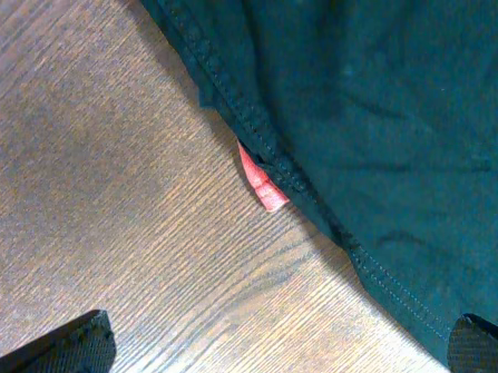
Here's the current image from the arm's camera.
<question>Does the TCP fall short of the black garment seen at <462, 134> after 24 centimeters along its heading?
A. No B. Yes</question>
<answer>A.</answer>
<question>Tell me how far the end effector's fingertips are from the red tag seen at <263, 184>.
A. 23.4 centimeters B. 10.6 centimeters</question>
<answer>B.</answer>
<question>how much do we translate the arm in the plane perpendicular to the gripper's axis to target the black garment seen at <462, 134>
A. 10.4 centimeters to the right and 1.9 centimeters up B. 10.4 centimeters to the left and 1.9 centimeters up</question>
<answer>A.</answer>
